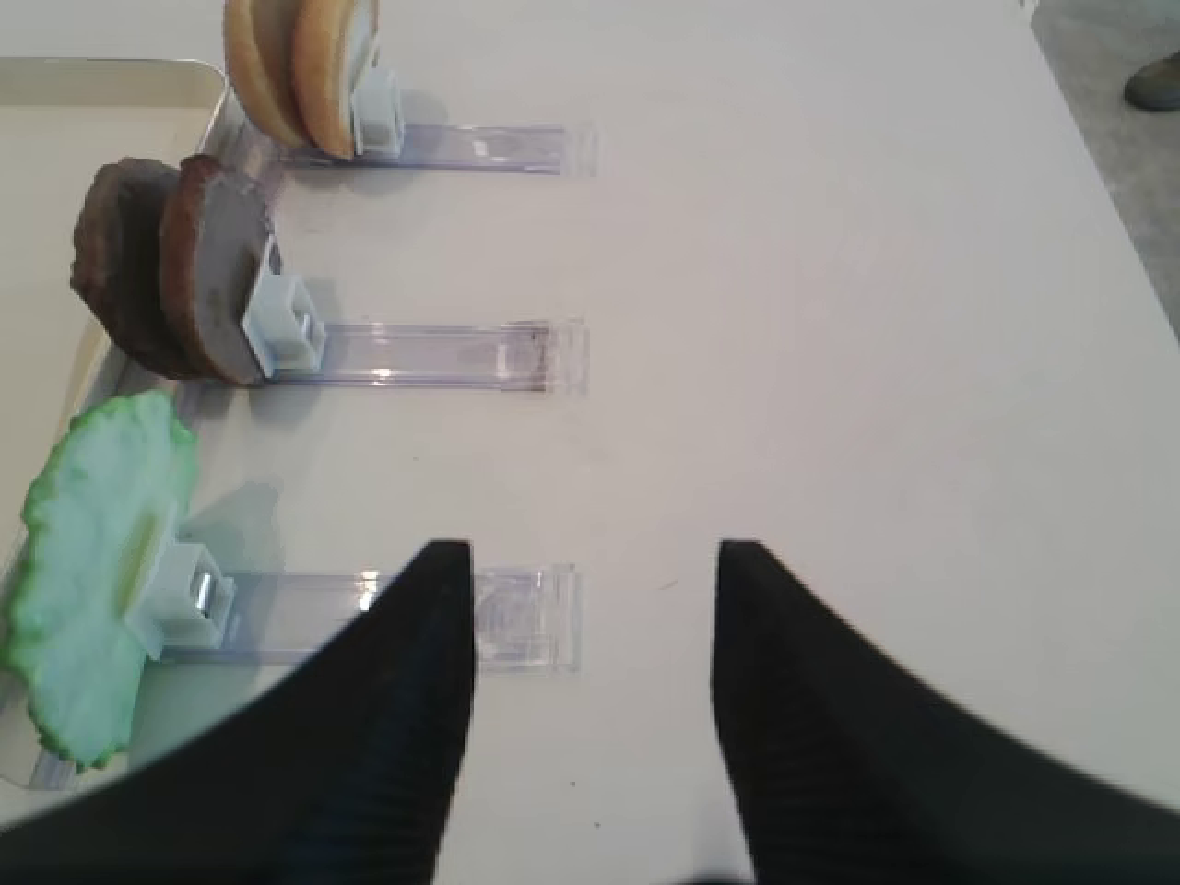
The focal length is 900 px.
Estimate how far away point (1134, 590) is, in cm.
33.2
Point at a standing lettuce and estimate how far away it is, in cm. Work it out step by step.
Pixel: (93, 555)
Endpoints: (57, 756), (128, 396)
Size in the image = √((128 − 57)² + (756 − 396)²) = 367 px
Actual size ≈ 10.1 cm
Depth = focal length × actual size ÷ size in the image = 900 × 10.1 ÷ 367 = 24.8 cm
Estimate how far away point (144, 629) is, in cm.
27.8
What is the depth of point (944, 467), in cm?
35.9
